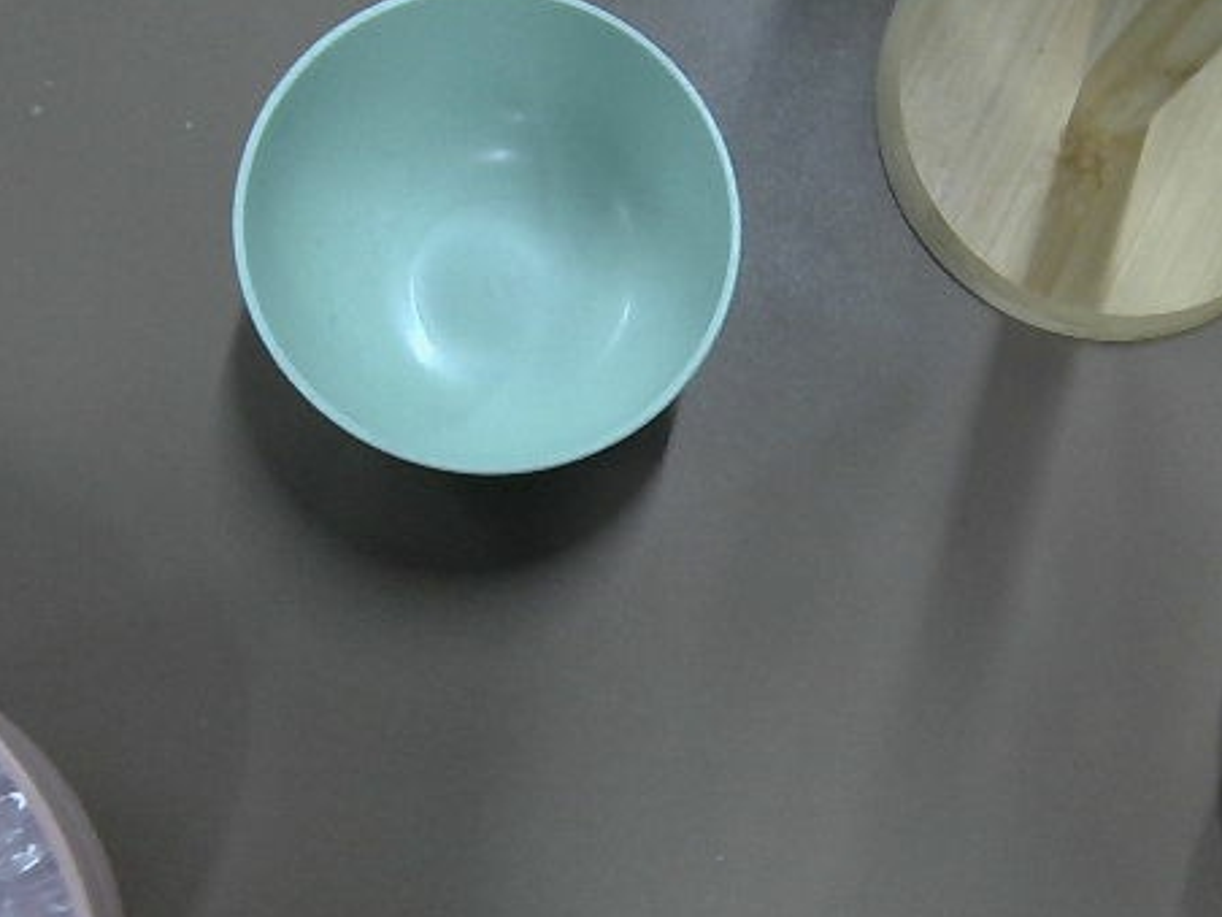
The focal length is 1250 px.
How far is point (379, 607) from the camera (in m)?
0.378
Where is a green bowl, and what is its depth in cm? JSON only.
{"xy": [487, 220], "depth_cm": 38.0}
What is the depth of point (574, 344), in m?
0.376
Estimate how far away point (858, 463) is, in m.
0.391
